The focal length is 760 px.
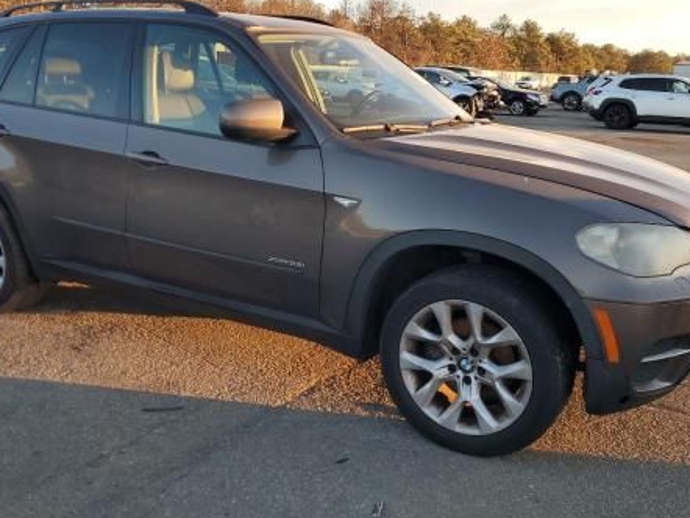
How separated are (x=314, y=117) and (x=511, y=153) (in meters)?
0.90

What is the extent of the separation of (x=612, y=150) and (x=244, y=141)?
1958mm

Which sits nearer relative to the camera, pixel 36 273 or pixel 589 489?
pixel 589 489

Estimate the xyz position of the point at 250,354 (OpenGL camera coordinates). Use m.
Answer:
(-0.51, -0.52, -4.12)

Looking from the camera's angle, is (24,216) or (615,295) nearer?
(615,295)

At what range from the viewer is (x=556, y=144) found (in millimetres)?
3939

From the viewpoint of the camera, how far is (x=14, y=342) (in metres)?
4.19

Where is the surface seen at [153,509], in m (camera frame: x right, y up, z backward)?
(-0.69, -0.90, -2.71)

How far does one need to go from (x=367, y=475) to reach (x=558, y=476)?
75cm

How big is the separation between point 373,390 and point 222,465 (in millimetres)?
986

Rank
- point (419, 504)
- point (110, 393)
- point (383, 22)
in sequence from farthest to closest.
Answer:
point (383, 22), point (110, 393), point (419, 504)

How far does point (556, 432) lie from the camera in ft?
11.1

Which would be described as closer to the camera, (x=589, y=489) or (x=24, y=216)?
(x=589, y=489)

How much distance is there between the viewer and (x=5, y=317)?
457 centimetres

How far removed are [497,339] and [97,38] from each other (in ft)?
8.84

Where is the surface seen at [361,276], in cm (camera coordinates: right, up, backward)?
(7, -8, -326)

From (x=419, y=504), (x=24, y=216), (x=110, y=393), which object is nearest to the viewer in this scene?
(x=419, y=504)

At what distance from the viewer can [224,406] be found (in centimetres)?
352

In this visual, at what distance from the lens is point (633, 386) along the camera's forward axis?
293 cm

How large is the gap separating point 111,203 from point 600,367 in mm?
2503

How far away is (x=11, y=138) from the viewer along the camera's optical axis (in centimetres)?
427

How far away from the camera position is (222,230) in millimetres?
3569

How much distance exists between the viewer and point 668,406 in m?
3.70
